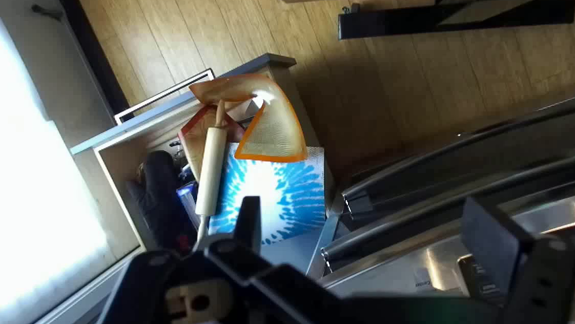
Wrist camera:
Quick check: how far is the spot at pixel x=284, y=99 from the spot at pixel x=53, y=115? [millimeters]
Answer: 800 millimeters.
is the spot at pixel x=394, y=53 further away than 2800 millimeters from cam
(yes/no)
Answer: No.
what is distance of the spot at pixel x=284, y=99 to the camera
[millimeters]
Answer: 1142 millimeters.
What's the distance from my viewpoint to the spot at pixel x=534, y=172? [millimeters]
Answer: 499 millimeters.
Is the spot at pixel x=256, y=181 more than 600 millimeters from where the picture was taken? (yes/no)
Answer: Yes.
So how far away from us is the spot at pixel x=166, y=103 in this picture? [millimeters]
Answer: 1139 millimeters.
